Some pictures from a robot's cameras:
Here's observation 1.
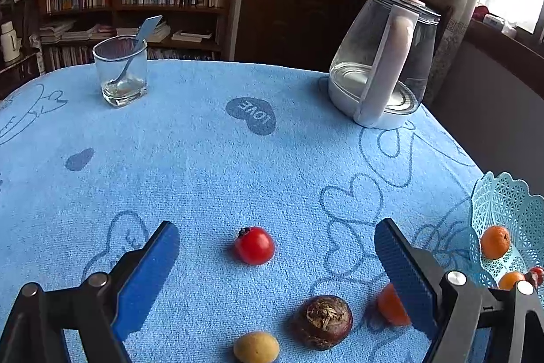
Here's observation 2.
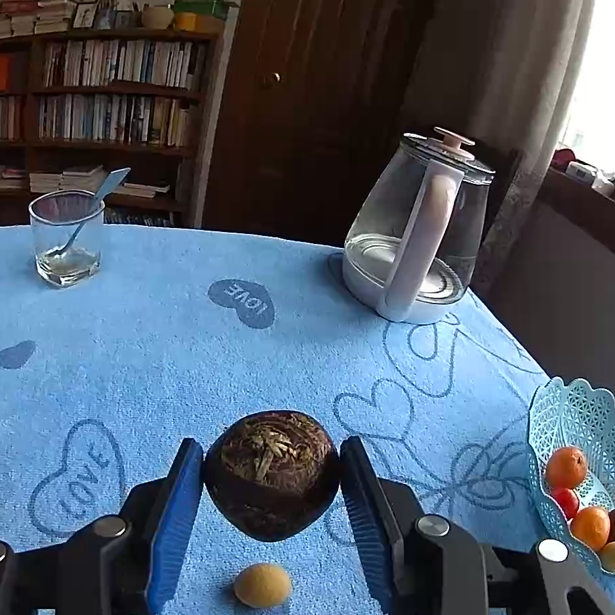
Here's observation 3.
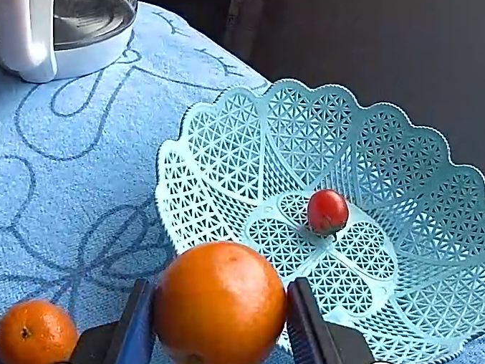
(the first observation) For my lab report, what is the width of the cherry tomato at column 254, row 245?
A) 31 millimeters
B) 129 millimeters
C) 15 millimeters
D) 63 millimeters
A) 31 millimeters

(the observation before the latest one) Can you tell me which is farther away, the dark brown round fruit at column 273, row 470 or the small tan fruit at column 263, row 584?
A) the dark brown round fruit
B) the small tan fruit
B) the small tan fruit

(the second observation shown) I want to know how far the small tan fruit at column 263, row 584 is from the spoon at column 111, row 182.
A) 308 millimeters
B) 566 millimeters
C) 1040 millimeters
A) 308 millimeters

